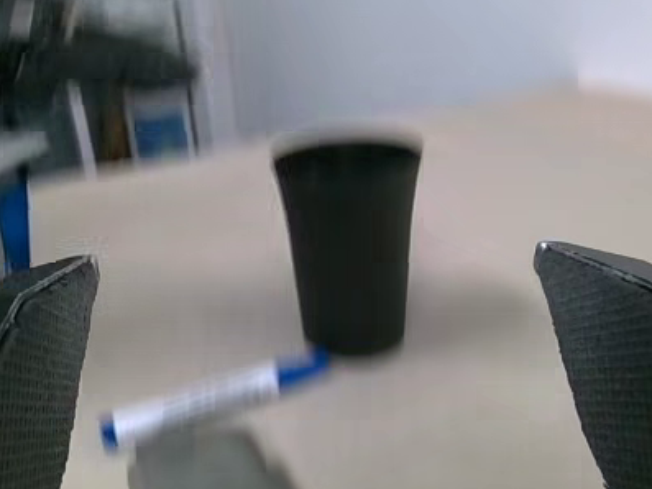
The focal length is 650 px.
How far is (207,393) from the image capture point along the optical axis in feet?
1.12

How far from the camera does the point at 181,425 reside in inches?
13.06

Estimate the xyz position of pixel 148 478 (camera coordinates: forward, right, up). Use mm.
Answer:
(263, -73, -97)

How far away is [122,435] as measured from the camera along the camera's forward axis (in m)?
0.32

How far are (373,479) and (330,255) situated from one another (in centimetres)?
11.5

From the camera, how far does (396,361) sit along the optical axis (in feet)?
1.24

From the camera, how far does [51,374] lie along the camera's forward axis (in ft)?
0.25

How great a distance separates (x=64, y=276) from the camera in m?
0.08

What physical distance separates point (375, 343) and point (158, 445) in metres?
0.14

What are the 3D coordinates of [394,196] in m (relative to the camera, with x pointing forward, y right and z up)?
(0.341, 0.036, 0.025)

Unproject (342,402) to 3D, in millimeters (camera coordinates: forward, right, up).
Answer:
(346, 9, -83)

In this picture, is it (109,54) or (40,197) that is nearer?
(109,54)

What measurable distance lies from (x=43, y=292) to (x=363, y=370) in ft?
1.01

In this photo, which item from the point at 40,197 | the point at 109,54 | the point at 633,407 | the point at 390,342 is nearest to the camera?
the point at 633,407

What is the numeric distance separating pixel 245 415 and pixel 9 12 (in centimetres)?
23.4

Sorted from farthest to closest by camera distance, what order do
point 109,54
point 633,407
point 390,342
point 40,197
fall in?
point 40,197
point 390,342
point 109,54
point 633,407

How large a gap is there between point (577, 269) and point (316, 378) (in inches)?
11.16

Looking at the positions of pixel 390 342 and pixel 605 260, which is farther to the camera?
pixel 390 342

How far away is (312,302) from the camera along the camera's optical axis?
372 mm

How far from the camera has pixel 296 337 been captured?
0.41 meters

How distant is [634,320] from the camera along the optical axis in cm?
8.0

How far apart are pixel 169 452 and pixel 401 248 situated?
6.45 inches

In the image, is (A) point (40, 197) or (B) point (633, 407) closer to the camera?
(B) point (633, 407)
